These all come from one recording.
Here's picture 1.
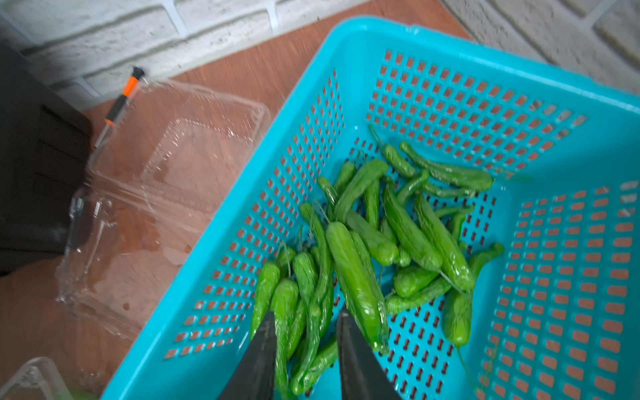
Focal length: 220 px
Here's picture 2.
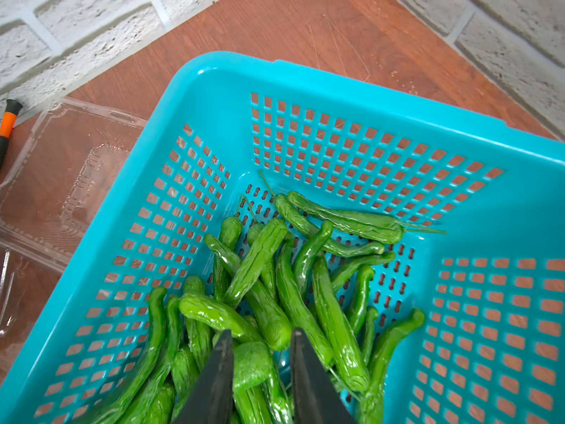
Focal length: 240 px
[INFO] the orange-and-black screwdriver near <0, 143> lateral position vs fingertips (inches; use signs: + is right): -13.0
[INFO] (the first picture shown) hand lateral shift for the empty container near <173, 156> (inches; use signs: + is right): -7.3
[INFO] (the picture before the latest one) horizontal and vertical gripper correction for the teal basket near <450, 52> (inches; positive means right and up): +4.3, +4.2
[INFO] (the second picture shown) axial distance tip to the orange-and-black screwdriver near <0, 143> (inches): 9.0
